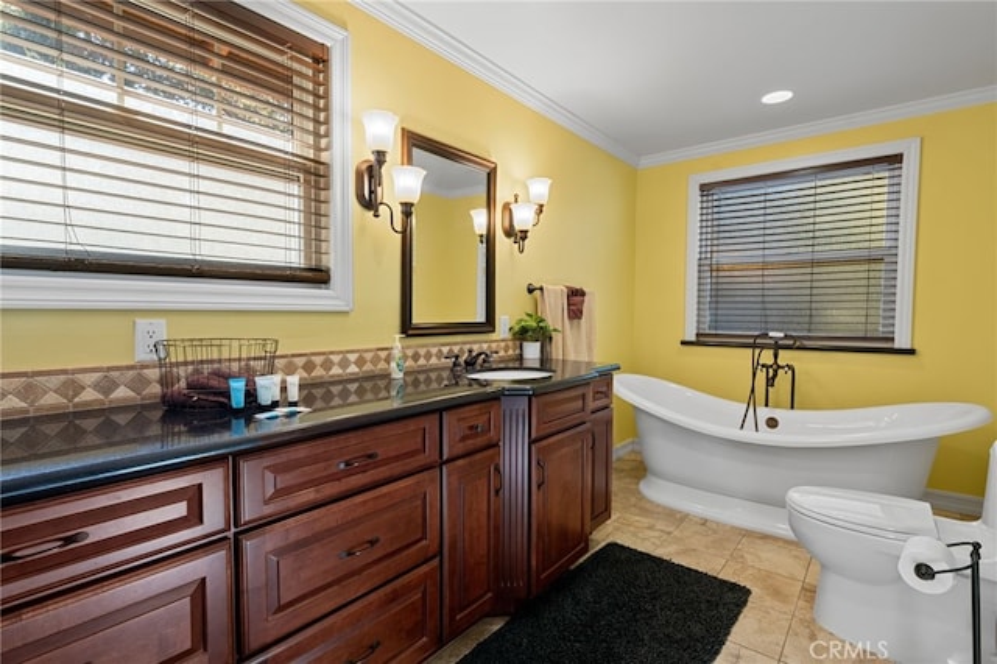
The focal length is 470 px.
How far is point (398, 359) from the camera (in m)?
1.897
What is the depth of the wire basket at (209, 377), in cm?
141.7
